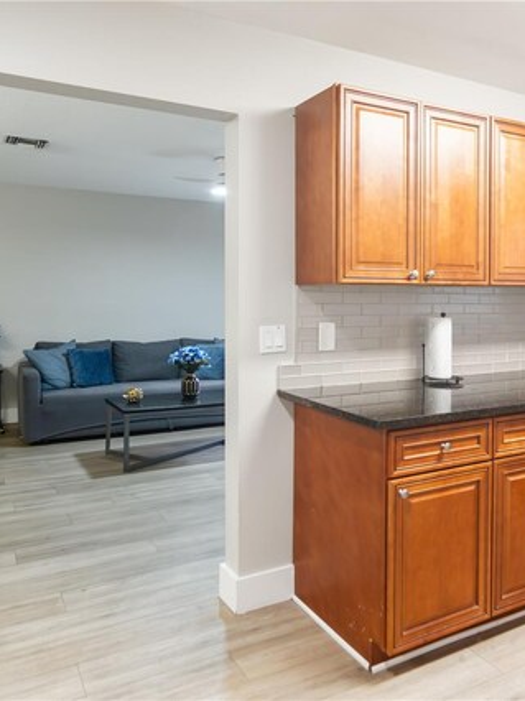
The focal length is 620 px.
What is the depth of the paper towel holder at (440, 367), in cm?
289.5
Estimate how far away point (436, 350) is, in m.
2.891
